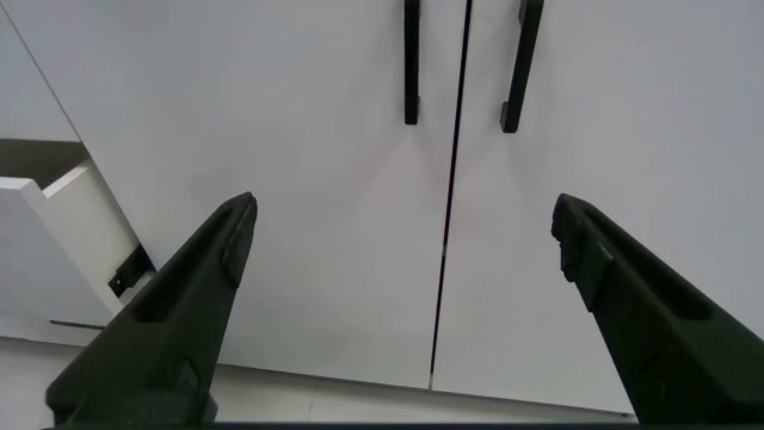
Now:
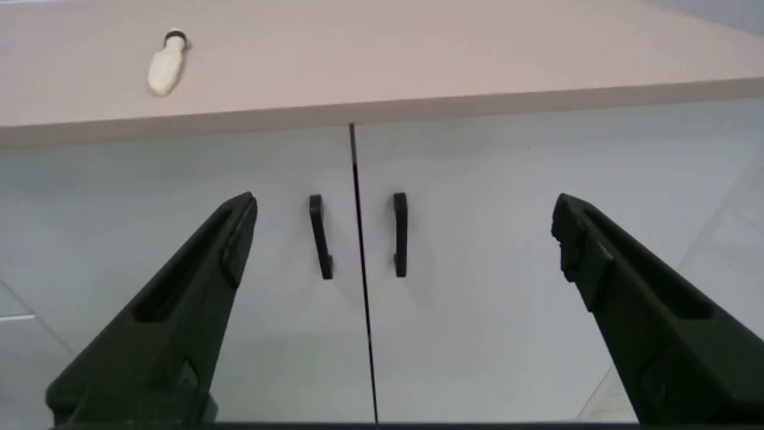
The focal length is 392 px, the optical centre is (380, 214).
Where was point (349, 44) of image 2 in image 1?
out of view
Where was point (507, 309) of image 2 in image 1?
[637, 219]
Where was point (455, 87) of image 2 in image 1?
out of view
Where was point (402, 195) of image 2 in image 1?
out of view
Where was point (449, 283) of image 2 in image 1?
[568, 158]
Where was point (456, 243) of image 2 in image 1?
[594, 83]
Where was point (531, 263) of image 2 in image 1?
[694, 137]
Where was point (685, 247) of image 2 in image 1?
out of view
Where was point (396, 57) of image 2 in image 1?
out of view
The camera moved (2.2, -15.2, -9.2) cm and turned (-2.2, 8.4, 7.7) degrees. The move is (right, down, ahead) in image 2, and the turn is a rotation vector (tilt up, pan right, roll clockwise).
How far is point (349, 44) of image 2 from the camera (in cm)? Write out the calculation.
Match in image 1: out of view, so can't triangulate
Depth: about 40.8 cm
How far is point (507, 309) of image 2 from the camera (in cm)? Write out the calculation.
Match in image 1: (637, 219)
Lens distortion: small
Without the rotation = (637, 219) rotated by (2.2, -8.4, -7.7) degrees = (560, 176)
Shift in y = 176 - 309 = -133 px
Pixels from centre = 176 - 214 = -38 px
Depth = (focal length * move down - pixels from centre * move ahead) / shift = (392 * (-15.2) - (-38) * (-9.2)) / (-133) = (-5958.4 - 349.6) / (-133) = -6308 / (-133) = 47.4 cm
